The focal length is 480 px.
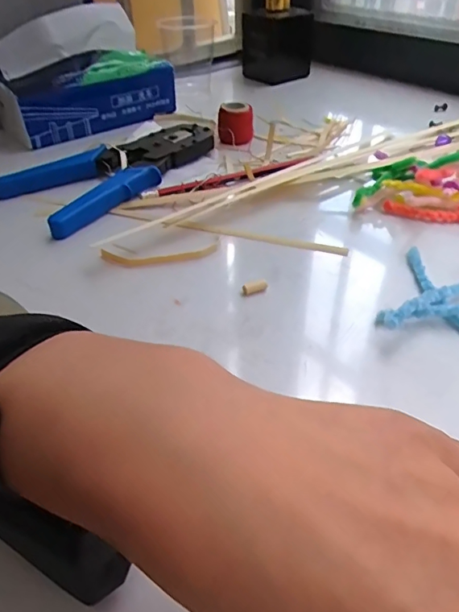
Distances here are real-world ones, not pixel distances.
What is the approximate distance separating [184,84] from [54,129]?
9.01 inches

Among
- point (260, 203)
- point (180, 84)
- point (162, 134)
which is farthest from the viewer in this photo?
point (180, 84)

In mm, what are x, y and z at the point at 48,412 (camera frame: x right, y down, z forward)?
(-42, 25, 111)

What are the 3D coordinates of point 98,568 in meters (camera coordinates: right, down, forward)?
(-0.041, 0.083, 0.148)

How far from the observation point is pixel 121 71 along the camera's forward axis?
0.52 meters

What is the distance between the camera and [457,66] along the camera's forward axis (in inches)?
26.05

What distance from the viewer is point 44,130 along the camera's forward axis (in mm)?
480

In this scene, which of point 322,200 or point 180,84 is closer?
point 322,200

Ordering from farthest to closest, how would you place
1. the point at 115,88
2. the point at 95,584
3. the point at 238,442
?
the point at 115,88 → the point at 95,584 → the point at 238,442

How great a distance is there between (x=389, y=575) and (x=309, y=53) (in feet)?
2.25

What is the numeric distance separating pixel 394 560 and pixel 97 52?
55.1 cm

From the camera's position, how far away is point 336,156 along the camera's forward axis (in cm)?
43.0

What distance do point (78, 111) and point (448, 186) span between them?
1.184 feet

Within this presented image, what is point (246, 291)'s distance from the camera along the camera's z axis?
293 mm

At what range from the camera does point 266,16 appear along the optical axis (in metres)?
0.62

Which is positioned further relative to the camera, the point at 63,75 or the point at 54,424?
the point at 63,75

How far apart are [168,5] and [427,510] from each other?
0.94m

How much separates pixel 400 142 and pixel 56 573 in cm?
45.4

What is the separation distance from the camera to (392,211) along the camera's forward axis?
14.45 inches

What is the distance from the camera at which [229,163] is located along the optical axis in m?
0.45

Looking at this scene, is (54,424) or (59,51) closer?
(54,424)

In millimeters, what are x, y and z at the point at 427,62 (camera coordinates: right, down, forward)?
(271, -332, 666)

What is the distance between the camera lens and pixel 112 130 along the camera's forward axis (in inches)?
20.28
